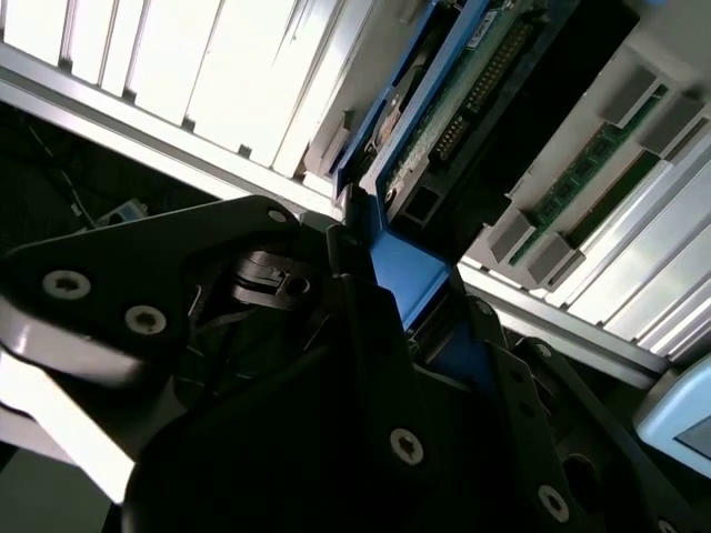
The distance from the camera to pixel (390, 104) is 21.2 cm.
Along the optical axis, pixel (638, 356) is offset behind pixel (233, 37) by 12.5 cm.
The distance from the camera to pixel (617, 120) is 26.1 cm.
